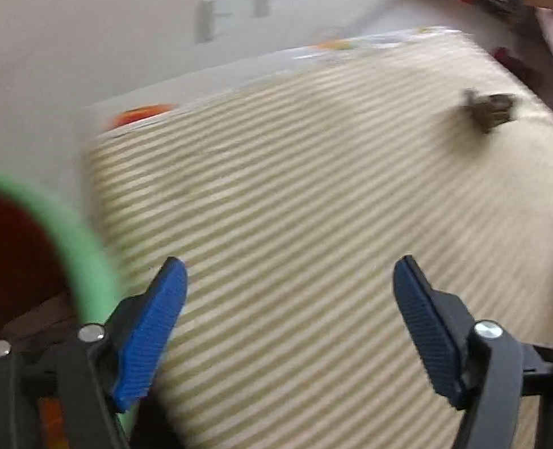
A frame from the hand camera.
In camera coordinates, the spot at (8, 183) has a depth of 193 mm.
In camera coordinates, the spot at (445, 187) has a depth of 277 mm.
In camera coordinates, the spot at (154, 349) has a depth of 89 mm.
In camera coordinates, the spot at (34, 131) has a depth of 396 mm.
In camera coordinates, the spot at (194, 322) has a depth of 202 mm.
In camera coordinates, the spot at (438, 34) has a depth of 427 mm.
